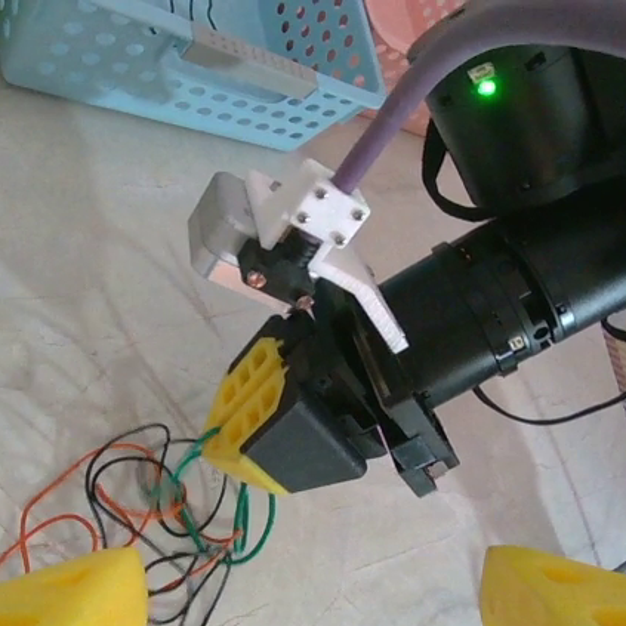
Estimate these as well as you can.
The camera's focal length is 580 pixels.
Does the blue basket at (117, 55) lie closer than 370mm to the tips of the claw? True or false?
True
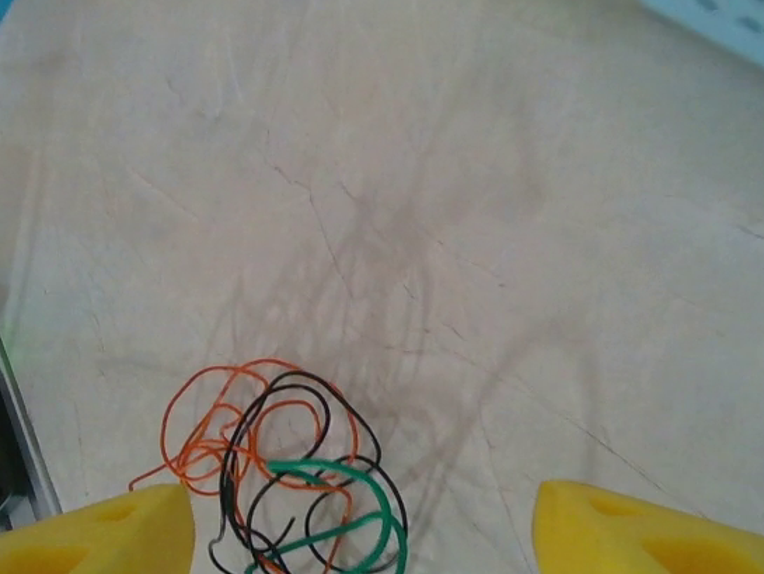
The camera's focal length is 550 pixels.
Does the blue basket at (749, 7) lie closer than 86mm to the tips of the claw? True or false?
False
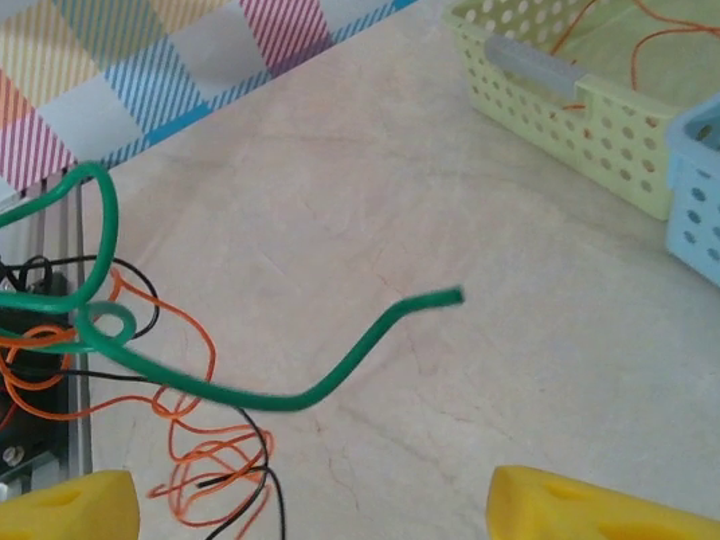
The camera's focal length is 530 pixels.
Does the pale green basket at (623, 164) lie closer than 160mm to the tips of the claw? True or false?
False
